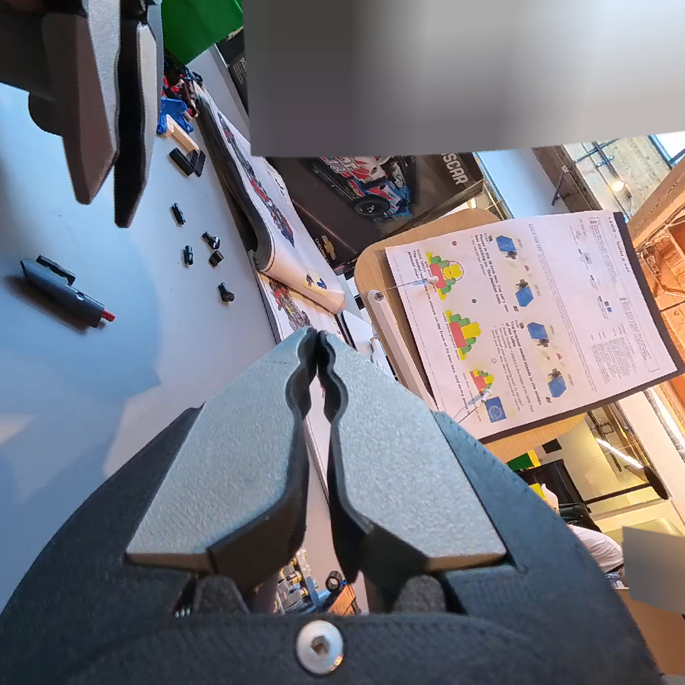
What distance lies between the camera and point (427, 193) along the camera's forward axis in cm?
61.1

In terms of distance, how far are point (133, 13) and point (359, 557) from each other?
26.3 centimetres

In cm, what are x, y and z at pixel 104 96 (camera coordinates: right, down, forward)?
(-9.7, -9.9, 16.4)

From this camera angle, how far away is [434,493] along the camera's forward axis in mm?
74

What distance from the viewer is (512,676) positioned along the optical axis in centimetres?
4.6

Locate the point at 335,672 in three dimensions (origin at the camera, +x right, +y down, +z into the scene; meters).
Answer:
(-0.001, 0.040, 0.045)

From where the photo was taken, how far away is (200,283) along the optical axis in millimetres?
303

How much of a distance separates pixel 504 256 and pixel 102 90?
542mm

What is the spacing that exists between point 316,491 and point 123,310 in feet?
0.634

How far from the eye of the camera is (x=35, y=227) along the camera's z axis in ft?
0.623

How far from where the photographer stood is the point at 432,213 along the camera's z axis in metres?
0.617

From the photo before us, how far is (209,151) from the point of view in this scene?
447 mm

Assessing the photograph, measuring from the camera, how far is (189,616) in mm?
51

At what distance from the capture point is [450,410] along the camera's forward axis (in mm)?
527

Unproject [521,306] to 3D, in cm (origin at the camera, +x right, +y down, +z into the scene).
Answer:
(24.8, -4.7, 58.4)
